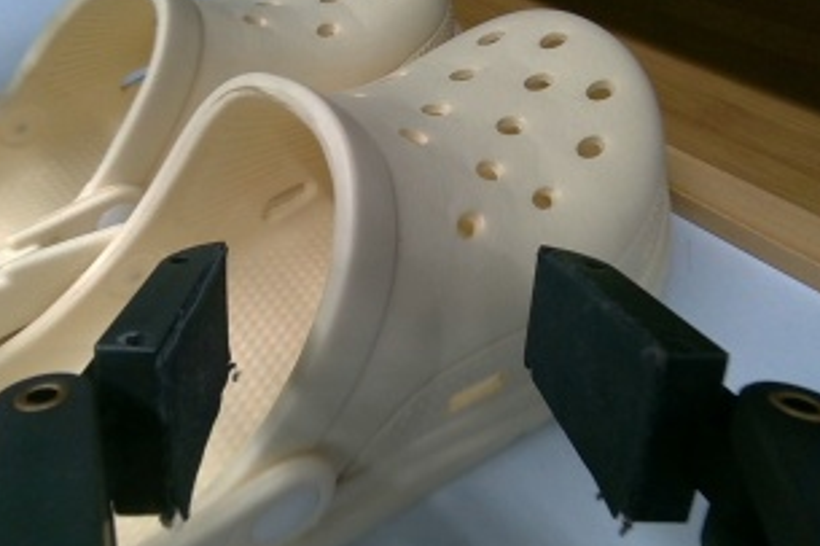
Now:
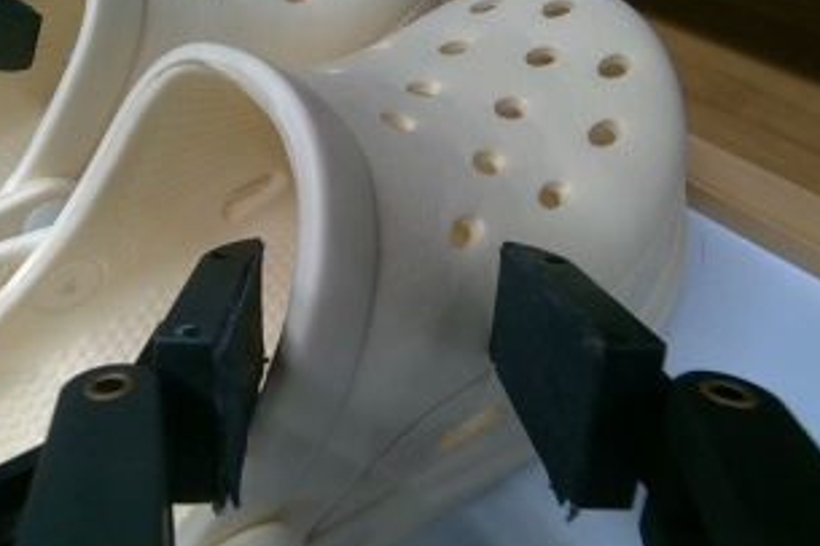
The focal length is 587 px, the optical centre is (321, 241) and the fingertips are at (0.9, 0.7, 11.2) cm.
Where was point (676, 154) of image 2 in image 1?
[654, 165]
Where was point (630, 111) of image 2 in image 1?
[614, 129]
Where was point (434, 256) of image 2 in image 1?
[443, 245]
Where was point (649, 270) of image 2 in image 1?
[631, 265]
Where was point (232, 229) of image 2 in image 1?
[269, 230]
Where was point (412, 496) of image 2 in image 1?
[426, 452]
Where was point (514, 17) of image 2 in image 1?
[515, 48]
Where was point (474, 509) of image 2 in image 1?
[483, 475]
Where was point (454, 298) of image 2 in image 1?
[460, 278]
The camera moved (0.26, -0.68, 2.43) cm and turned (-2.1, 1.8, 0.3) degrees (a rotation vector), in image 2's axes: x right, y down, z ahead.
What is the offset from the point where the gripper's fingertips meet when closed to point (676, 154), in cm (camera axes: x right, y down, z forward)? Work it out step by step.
Match in image 1: (654, 165)
Lens distortion: small
Corrected for the turn = (654, 165) rotated by (2.1, -1.8, -0.3) degrees = (631, 143)
Disparity in x = 631 - 676 = -45 px
Pixels from centre = 631 - 321 = 310 px
Depth = (focal length · move right - pixels from centre · move ahead) / disparity = (587 · 0.26 - 310 · 2.43) / (-45) = (152.62 - 753.3) / (-45) = -600.68 / (-45) = 13.3 cm
Right of the camera = (x - centre x) · depth / focal length = (676 - 321) · 13.3 / 587 = 8.0 cm
Down from the camera = (y - centre y) · depth / focal length = (154 - 241) · 13.3 / 587 = -2.0 cm
From the fingertips = (right, down, depth) - fingertips = (8.0, -2.0, 13.3) - (0.9, 0.7, 11.2) = (7.1, -2.7, 2.1) cm
Between the fingers? no
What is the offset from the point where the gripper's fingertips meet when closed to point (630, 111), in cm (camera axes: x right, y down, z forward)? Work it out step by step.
Match in image 1: (614, 129)
Lens distortion: small
Corrected for the turn = (614, 129) rotated by (2.1, -1.8, -0.3) degrees = (593, 107)
Disparity in x = 593 - 630 = -37 px
Pixels from centre = 593 - 321 = 272 px
Depth = (focal length · move right - pixels from centre · move ahead) / disparity = (587 · 0.26 - 272 · 2.43) / (-37) = (152.62 - 660.96) / (-37) = -508.34 / (-37) = 13.7 cm
Right of the camera = (x - centre x) · depth / focal length = (630 - 321) · 13.7 / 587 = 7.2 cm
Down from the camera = (y - centre y) · depth / focal length = (111 - 241) · 13.7 / 587 = -3.0 cm
From the fingertips = (right, down, depth) - fingertips = (7.2, -3.0, 13.7) - (0.9, 0.7, 11.2) = (6.3, -3.7, 2.5) cm
Between the fingers? no
